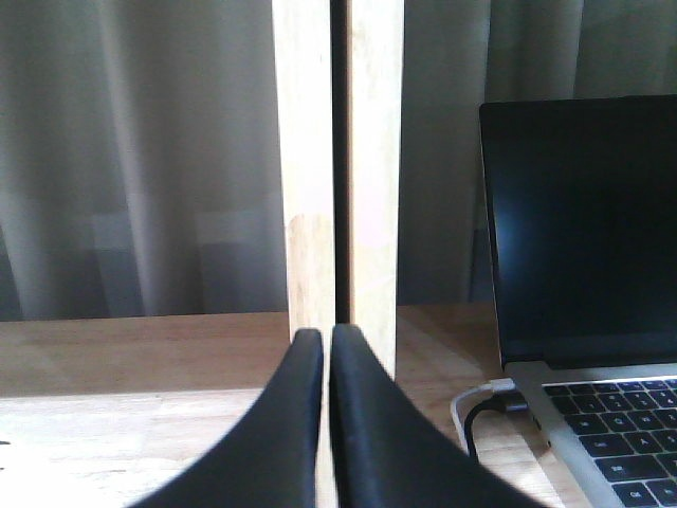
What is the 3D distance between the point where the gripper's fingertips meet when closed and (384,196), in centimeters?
8.6

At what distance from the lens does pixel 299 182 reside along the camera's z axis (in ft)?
0.607

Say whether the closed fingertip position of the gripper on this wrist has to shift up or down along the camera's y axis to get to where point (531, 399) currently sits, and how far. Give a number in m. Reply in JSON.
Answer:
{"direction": "down", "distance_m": 0.090}

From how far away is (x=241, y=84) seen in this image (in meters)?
0.545

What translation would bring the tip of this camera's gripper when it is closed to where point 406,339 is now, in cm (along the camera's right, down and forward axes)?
(7.3, 6.8, 35.9)

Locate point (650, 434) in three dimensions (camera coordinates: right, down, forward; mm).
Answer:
(209, 131, 341)

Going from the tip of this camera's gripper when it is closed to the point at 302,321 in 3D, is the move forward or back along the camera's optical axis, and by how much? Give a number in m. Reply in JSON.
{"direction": "forward", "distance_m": 0.082}

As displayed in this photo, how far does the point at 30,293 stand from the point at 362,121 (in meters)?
0.529

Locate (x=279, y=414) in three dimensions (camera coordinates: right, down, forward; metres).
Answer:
(-0.007, 0.028, 0.081)

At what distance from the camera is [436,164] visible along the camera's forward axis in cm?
55.6

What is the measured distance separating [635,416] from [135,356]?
0.394 metres

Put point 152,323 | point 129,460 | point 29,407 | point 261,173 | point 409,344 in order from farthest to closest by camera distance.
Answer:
1. point 261,173
2. point 152,323
3. point 409,344
4. point 29,407
5. point 129,460

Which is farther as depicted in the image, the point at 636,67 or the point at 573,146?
the point at 636,67

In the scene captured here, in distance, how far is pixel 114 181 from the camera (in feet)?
1.859

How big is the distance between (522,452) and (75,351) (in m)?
0.381

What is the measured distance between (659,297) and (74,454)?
45.7 cm

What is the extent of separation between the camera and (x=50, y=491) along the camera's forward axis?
1.078 ft

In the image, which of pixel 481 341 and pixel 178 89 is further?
pixel 178 89

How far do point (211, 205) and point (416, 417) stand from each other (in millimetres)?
521

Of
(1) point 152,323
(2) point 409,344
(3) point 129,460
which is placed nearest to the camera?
(3) point 129,460

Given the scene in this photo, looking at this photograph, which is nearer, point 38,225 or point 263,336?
point 263,336

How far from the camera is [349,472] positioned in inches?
2.73

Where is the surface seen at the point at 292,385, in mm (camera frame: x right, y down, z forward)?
(-6, 26, 90)

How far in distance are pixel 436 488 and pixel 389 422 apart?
0.017 meters

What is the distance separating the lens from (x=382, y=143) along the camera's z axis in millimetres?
187

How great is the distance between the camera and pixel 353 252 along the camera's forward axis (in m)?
0.198

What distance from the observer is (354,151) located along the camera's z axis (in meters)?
0.188
